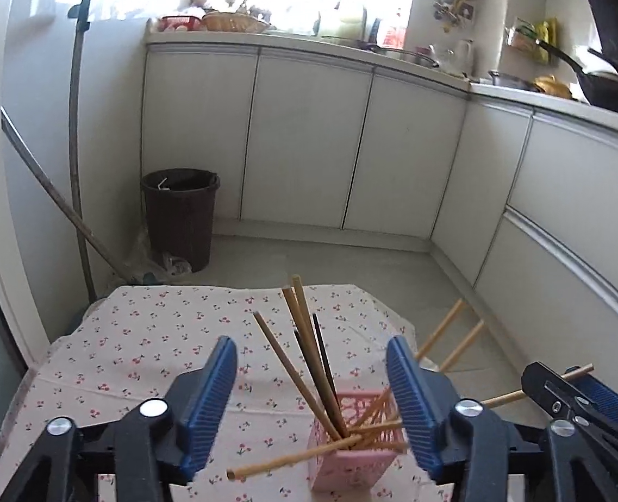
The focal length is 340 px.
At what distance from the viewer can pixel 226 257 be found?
119.3cm

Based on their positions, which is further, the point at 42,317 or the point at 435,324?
the point at 435,324

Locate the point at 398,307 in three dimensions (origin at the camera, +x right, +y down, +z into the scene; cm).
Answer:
(29.5, 18.7, 107.5)

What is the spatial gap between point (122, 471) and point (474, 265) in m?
1.202

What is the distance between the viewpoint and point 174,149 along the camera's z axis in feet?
3.612

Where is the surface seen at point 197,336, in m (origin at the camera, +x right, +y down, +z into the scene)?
(-0.166, 0.125, 0.466)

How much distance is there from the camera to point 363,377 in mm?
441

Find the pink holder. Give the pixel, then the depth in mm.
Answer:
(357, 445), 270 mm

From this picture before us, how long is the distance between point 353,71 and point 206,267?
33.53 inches

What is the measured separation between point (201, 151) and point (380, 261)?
0.813m

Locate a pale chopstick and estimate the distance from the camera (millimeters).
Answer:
(292,461), 201 millimeters

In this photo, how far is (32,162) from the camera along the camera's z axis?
0.386m

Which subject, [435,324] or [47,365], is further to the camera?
[435,324]

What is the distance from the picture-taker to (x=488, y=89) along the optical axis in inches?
37.76

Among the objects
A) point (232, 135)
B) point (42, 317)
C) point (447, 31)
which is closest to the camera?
point (42, 317)

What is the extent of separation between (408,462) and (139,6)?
1288mm

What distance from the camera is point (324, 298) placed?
0.602 metres

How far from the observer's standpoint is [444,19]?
54.58 inches

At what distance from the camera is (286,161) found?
3.874 ft
